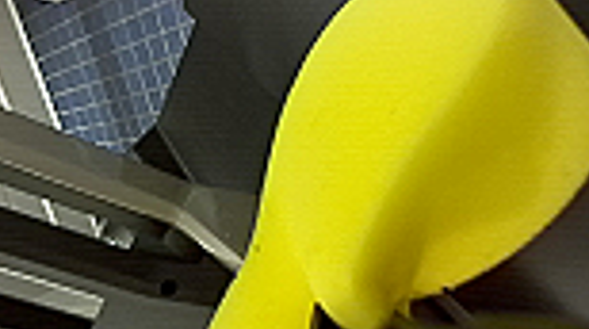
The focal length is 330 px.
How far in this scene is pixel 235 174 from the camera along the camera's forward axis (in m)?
0.36

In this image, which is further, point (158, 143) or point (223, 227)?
point (158, 143)

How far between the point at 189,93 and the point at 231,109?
82 mm

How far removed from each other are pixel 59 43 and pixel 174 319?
96.8 centimetres

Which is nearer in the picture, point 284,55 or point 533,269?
point 533,269

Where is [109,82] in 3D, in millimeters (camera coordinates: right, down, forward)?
(-463, -206, 823)

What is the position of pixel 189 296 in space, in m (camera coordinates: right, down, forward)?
(-0.057, 0.072, 0.181)

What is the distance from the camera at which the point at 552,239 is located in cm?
18.1

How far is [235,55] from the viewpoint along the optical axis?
1.102 ft

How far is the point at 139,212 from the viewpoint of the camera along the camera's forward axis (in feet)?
0.63

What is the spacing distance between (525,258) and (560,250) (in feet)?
0.05

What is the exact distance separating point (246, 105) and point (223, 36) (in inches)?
2.67

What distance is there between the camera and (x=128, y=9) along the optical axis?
2.356 ft

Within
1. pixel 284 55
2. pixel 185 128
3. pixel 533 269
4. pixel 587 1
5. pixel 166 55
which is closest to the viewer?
pixel 587 1

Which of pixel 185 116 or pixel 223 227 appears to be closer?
pixel 223 227

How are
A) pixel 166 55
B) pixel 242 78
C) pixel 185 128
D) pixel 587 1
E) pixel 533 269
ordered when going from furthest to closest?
pixel 166 55 > pixel 185 128 > pixel 242 78 > pixel 533 269 > pixel 587 1

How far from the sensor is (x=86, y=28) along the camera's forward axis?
80.1 cm

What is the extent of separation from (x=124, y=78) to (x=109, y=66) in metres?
0.06

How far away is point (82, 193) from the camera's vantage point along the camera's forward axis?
0.18 meters

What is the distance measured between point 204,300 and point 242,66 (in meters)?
0.23

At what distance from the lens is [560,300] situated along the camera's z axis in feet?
0.61

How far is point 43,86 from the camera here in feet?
3.15

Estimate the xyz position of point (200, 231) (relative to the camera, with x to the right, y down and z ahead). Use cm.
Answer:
(-5.5, 3.9, 19.4)
